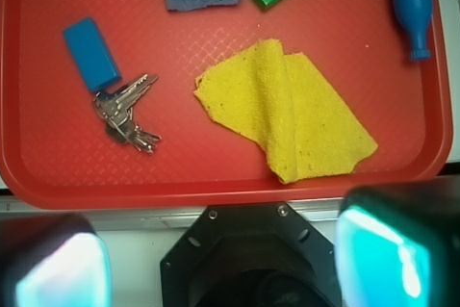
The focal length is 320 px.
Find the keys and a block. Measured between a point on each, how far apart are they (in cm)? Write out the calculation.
Keys: at (125, 112), depth ≈ 27.8 cm
Block: at (91, 54), depth ≈ 27.6 cm
Offset across the image ≈ 5.9 cm
Depth offset = 27.8 - 27.6 = 0.2 cm
Straight-line distance = sqrt(offset across the image^2 + depth offset^2) = sqrt(5.9^2 + 0.2^2) = 5.9 cm
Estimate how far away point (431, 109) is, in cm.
28.6
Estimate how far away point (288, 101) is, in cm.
26.6
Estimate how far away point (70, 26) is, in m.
0.28
